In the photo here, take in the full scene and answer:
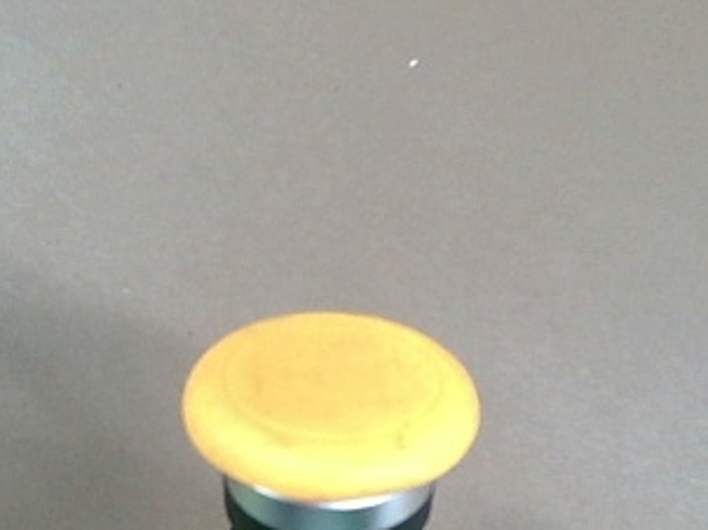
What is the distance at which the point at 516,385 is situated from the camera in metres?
0.269

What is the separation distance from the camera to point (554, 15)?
28.6 cm

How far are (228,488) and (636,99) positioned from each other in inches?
8.26

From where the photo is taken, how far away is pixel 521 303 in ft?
0.895

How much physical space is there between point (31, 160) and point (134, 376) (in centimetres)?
6.9

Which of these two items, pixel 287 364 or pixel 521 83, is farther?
pixel 521 83

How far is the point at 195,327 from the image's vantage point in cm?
26.7

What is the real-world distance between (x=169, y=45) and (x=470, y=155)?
94mm

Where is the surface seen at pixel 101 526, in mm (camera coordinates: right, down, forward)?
(-73, 76, 258)

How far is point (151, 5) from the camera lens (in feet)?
0.918

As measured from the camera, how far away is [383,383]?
0.378 feet

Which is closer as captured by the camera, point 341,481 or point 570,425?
point 341,481

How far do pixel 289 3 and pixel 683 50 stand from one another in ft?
0.397

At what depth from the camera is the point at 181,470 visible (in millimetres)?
261

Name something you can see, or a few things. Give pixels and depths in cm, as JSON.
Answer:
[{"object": "button", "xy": [329, 514], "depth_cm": 11.0}]

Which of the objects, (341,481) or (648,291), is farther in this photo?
(648,291)

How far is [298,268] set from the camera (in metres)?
0.271

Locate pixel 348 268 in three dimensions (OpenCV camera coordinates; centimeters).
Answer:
(-0.2, 0.2, 27.2)
